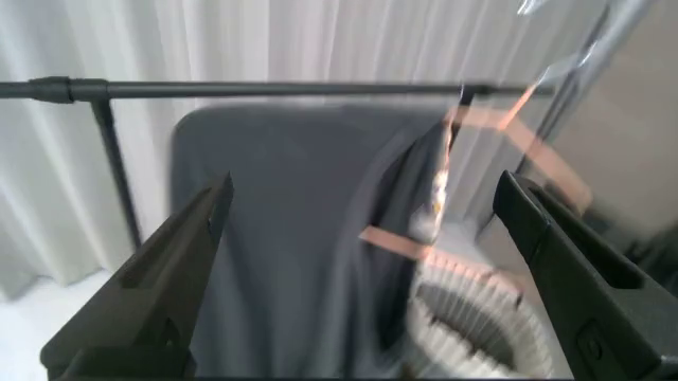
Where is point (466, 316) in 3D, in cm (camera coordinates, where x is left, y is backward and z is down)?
(-49.8, -130.7, 47.1)

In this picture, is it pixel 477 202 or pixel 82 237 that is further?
pixel 477 202

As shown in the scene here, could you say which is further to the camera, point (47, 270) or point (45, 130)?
point (47, 270)

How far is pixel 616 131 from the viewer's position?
132.0 cm

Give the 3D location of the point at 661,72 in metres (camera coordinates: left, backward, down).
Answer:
(-1.138, -1.185, -0.427)

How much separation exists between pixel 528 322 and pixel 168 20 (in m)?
1.391

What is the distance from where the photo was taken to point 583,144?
1.433 meters

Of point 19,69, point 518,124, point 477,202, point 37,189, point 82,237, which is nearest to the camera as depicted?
point 19,69

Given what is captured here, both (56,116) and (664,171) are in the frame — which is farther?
(664,171)

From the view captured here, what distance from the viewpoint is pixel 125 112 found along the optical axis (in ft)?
3.520

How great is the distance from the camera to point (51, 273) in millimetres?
1359

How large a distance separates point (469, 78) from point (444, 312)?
94.4 centimetres

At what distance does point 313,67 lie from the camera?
1145 millimetres

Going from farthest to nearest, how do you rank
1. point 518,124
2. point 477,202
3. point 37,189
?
point 477,202
point 518,124
point 37,189

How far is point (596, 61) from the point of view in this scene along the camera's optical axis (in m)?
1.351

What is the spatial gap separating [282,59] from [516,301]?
3.596ft

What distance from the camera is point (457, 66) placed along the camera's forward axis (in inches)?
51.81

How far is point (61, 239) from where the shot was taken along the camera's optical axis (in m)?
1.282

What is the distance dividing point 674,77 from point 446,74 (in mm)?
748

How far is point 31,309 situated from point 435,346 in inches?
58.89

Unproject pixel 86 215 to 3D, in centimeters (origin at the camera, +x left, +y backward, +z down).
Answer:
(90.9, -123.7, 7.8)

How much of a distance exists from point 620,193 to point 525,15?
2.558 ft

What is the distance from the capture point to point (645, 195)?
1256 mm
